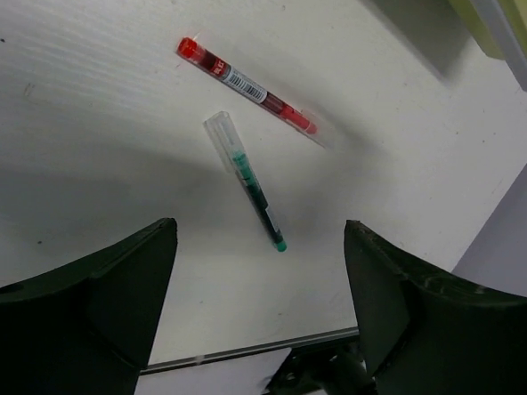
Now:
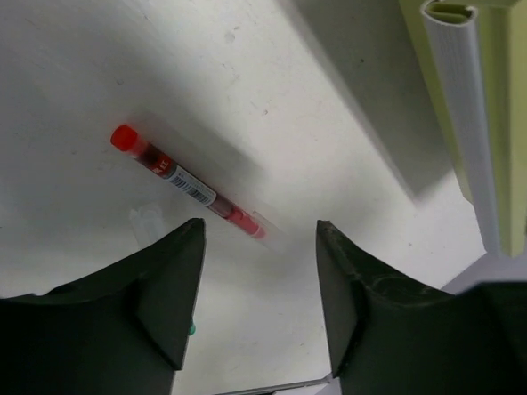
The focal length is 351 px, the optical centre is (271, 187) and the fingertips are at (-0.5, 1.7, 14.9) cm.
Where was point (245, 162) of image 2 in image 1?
[282, 61]
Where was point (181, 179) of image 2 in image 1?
[237, 76]
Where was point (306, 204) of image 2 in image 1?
[344, 96]
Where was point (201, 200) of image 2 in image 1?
[256, 96]
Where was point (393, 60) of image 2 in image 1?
out of view
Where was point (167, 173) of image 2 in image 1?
[225, 72]
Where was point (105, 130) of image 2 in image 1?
[172, 44]
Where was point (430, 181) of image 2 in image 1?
[453, 55]
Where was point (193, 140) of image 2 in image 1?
[236, 43]
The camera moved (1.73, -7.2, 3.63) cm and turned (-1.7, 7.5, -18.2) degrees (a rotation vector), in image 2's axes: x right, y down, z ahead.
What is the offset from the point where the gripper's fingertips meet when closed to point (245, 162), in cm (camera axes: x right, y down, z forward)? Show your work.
Same point in image 1: (282, 61)
Lens distortion: small
With the camera's turn undone = (282, 61) rotated by (1.7, -7.5, 18.2) degrees = (277, 52)
Parallax in y = 52 - 162 = -110 px
Pixels from centre = 52 - 187 = -135 px
Depth = (focal length * move down - pixels from centre * move ahead) / parallax = (351 * (-7.2) - (-135) * 3.63) / (-110) = (-2527.2 - (-490.05)) / (-110) = -2037.15 / (-110) = 18.5 cm
Right of the camera = (x - centre x) * depth / focal length = (245 - 271) * 18.5 / 351 = -1.4 cm
Down from the camera = (y - centre y) * depth / focal length = (162 - 187) * 18.5 / 351 = -1.3 cm
From the fingertips = (right, down, depth) - fingertips = (-1.4, -1.3, 18.5) - (-0.5, 1.7, 14.9) = (-0.9, -3.0, 3.6) cm
Would closing now pinch that exact spot? no
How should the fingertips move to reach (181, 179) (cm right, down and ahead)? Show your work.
Same point in image 1: (237, 76)
Lens distortion: small
With the camera's turn undone = (237, 76) rotated by (1.7, -7.5, 18.2) degrees = (229, 50)
Parallax in y = 50 - 179 = -129 px
Pixels from centre = 50 - 187 = -137 px
Depth = (focal length * move down - pixels from centre * move ahead) / parallax = (351 * (-7.2) - (-137) * 3.63) / (-129) = (-2527.2 - (-497.31)) / (-129) = -2029.89 / (-129) = 15.7 cm
Right of the camera = (x - centre x) * depth / focal length = (181 - 271) * 15.7 / 351 = -4.0 cm
Down from the camera = (y - centre y) * depth / focal length = (179 - 187) * 15.7 / 351 = -0.4 cm
From the fingertips = (right, down, depth) - fingertips = (-4.0, -0.4, 15.7) - (-0.5, 1.7, 14.9) = (-3.5, -2.1, 0.8) cm
Would closing now pinch that exact spot? no
